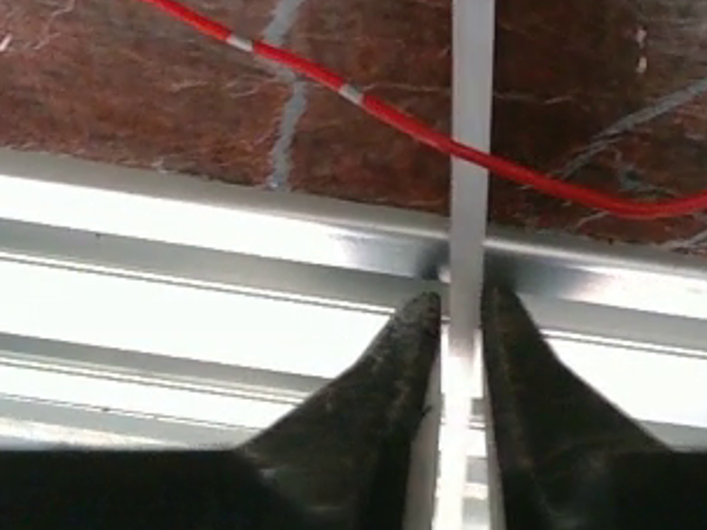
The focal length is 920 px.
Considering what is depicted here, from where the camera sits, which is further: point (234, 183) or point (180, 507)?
point (234, 183)

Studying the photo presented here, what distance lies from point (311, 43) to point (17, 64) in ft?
0.134

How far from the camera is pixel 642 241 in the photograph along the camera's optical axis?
136 millimetres

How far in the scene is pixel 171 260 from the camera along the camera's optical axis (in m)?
0.152

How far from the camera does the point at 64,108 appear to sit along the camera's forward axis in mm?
132

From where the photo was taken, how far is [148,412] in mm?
182

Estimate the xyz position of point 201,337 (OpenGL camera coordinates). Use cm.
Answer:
(-2.6, -1.2, -16.4)

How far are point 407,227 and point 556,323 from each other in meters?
0.032

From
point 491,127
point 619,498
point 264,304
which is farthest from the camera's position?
point 264,304

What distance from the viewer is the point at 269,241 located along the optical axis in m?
0.145

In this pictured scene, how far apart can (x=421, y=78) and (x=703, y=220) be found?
0.048 metres

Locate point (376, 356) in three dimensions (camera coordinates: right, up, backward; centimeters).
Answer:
(0.3, -1.1, -11.1)

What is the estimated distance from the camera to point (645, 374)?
157 millimetres

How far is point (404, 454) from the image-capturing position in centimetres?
8.3

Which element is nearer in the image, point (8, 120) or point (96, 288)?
point (8, 120)

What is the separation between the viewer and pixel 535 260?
0.139 meters

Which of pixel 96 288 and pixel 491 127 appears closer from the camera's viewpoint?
pixel 491 127

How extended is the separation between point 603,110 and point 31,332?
0.107m

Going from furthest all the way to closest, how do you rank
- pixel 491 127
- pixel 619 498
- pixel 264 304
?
pixel 264 304
pixel 491 127
pixel 619 498

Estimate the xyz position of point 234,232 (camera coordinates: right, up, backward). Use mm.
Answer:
(-18, 5, -145)

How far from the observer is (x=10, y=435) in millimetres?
189
